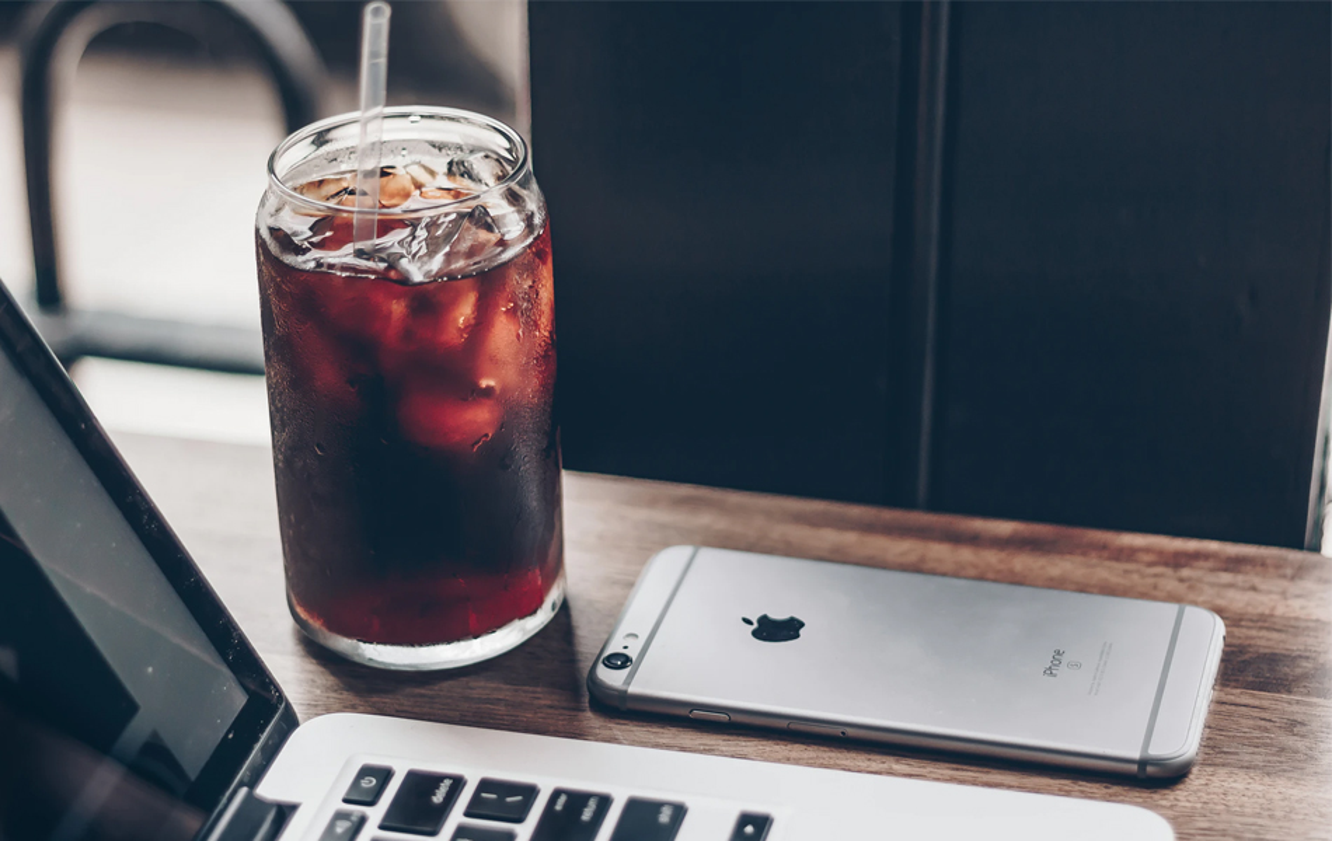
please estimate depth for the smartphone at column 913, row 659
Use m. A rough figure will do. 0.55 m
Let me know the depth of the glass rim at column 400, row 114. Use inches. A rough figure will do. 22 in
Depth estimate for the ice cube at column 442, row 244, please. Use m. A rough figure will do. 0.52 m
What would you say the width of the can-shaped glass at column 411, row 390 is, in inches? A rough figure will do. 3 in
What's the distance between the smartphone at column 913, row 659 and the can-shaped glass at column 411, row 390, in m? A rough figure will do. 0.14 m
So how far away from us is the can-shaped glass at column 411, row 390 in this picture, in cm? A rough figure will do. 52 cm
